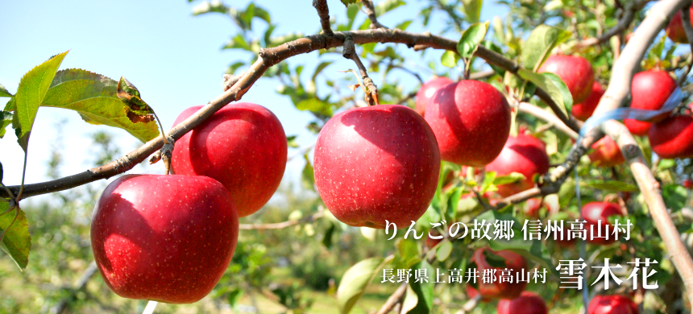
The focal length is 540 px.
The distance from the camera to the apple stem seen at (362, 68) is 32.9 centimeters.
In real life, the apple stem seen at (362, 68) is about 4.7 centimeters long.
Along the camera's viewing axis, the red apple seen at (163, 236) is 31.9 centimeters out.
Along the camera's viewing axis, the green leaf seen at (101, 102) is 33.2 centimeters out.
